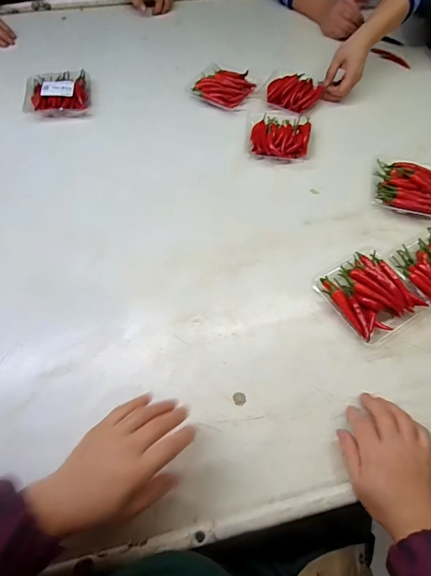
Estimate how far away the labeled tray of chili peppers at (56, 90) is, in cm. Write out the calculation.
Edge pixels: (24, 95), (90, 91)
Real size ≈ 13.4 cm
Size in pixels = √((90 − 24)² + (95 − 91)²) = 66 px
Focal length ≈ 350 px
Distance from the camera = focal length × real size ÷ size in pixels = 350 × 13.4 ÷ 66 = 71.1 cm
